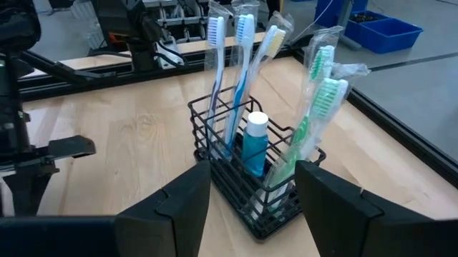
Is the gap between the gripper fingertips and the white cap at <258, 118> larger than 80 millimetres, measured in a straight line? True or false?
true
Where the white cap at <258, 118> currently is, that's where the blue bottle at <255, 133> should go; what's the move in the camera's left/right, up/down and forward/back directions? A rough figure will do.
right by 4 millimetres; up by 16 millimetres; back by 2 millimetres
